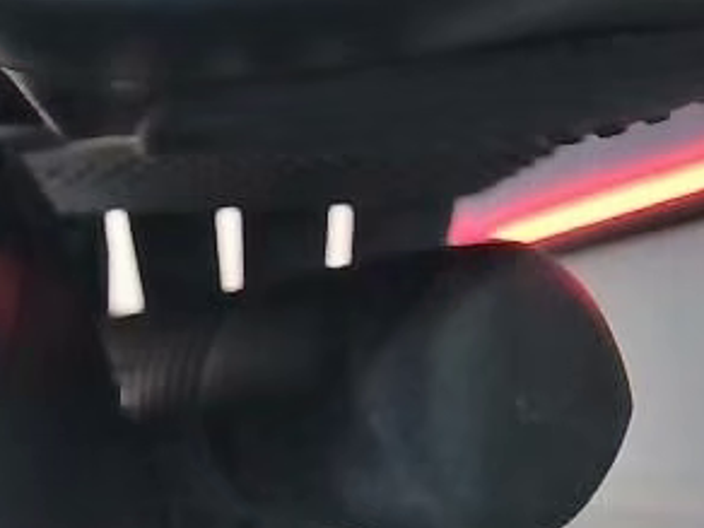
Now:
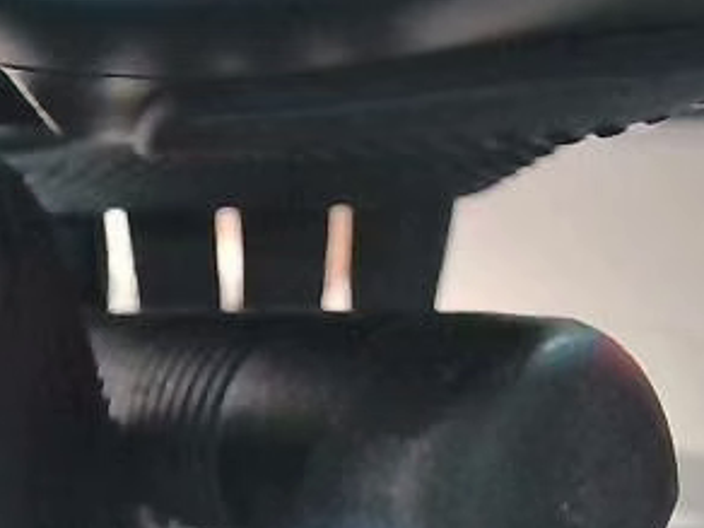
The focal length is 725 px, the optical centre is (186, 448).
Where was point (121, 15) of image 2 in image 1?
on the gripper
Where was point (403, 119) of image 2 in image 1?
on the gripper
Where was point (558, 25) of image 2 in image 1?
on the gripper
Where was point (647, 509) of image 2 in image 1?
on the gripper
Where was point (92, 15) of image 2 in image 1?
on the gripper
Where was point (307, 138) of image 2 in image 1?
on the gripper
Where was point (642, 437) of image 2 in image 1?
on the gripper
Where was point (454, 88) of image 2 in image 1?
on the gripper
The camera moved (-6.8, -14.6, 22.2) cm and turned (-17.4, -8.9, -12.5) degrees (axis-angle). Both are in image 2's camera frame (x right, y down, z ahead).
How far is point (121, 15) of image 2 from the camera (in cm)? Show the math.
Match in image 1: it moves with the camera, so can't triangulate
Depth by eye ≈ 4.8 cm
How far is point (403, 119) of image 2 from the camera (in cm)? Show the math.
Match in image 1: it moves with the camera, so can't triangulate
Depth by eye ≈ 6.0 cm
